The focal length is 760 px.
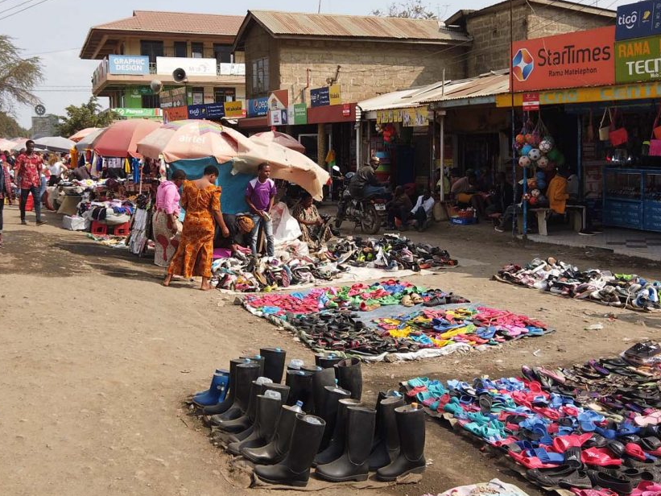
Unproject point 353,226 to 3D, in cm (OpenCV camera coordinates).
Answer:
(57, -53, 1867)

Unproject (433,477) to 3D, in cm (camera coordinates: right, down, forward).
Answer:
(68, 151, 503)

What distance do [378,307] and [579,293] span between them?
2.87 m

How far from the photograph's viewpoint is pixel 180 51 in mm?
50582

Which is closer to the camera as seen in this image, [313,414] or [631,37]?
[313,414]

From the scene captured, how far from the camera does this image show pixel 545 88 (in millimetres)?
14355

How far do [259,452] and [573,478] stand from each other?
2.02 meters

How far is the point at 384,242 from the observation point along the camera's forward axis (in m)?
13.6

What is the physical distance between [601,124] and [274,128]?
1491cm

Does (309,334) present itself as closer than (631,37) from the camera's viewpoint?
Yes

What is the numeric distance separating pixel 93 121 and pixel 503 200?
105 feet

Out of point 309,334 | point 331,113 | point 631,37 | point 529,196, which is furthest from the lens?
point 331,113

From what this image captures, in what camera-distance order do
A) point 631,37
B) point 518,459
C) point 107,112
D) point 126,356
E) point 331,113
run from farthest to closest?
1. point 107,112
2. point 331,113
3. point 631,37
4. point 126,356
5. point 518,459

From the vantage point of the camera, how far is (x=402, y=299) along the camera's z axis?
10192mm

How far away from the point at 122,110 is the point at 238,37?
18.2 metres

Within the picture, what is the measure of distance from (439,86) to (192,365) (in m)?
16.7

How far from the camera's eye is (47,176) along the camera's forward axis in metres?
24.2

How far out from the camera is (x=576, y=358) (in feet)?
25.2

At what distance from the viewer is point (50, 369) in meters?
6.48

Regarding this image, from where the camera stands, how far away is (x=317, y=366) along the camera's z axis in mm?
6129

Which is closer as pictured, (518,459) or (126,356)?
(518,459)

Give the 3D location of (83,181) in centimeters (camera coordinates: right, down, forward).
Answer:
(-673, -181, 2040)

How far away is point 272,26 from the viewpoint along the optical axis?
2741cm
